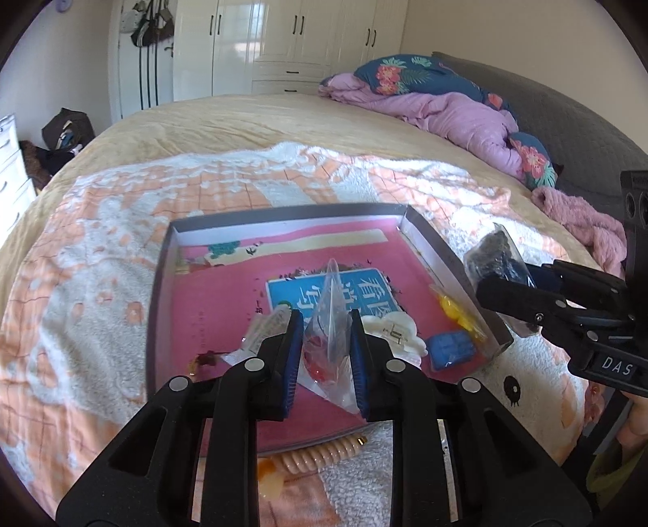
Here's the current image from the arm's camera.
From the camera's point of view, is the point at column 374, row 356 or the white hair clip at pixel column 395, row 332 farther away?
That's the white hair clip at pixel column 395, row 332.
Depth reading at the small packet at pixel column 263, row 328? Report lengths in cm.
Around 16.7 centimetres.
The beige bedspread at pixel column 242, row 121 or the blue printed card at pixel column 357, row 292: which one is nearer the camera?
Looks like the blue printed card.
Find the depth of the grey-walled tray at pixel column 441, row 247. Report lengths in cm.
Approximately 27.9 centimetres.
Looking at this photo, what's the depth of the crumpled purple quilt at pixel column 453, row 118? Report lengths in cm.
Depth: 88.5 centimetres.
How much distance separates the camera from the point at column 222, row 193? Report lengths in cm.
Roughly 34.8 centimetres from the viewpoint.
